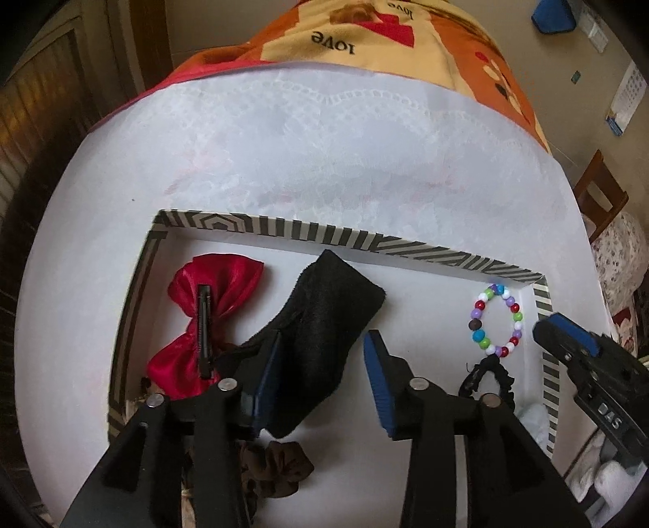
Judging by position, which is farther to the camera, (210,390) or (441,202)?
(441,202)

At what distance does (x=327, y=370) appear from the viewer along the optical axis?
11.5 centimetres

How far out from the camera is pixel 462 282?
0.620 feet

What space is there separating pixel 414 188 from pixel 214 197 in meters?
0.170

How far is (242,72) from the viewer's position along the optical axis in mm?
179

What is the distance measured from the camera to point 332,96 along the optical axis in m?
0.192

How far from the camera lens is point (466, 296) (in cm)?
18.5

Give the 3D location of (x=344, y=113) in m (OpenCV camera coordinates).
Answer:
(0.019, -0.144, 0.193)

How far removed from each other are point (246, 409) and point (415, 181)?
21.1cm

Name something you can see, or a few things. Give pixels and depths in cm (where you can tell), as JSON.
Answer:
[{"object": "thin black ruffled hair tie", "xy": [489, 380]}, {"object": "dark brown scrunchie", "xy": [276, 467], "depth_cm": 10.0}]

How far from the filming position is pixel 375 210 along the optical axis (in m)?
0.199

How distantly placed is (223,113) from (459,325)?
10.74 inches

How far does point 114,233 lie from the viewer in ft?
0.511

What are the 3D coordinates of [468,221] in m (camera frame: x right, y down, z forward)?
(0.142, -0.051, 0.213)

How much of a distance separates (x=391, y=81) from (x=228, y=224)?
22.1 cm

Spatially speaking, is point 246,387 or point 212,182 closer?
point 246,387

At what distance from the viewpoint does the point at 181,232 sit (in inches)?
6.07

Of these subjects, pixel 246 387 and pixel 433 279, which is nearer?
pixel 246 387
